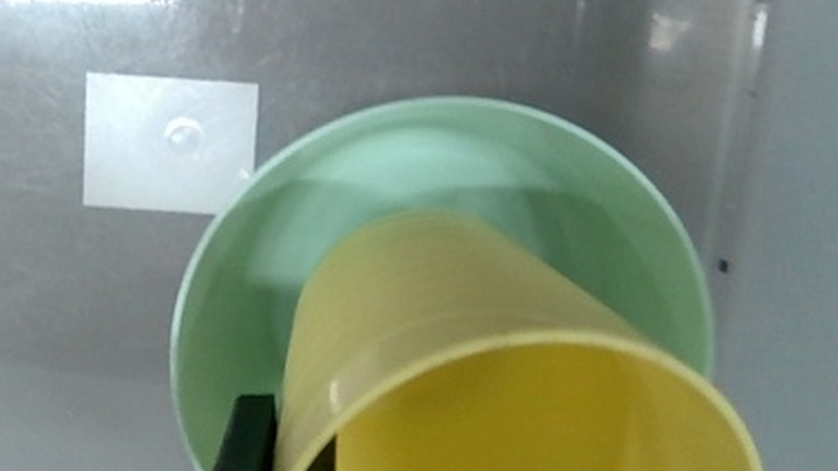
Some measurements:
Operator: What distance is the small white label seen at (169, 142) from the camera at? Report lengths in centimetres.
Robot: 22.5 cm
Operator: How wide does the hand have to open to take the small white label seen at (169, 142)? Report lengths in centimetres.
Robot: 4.4 cm
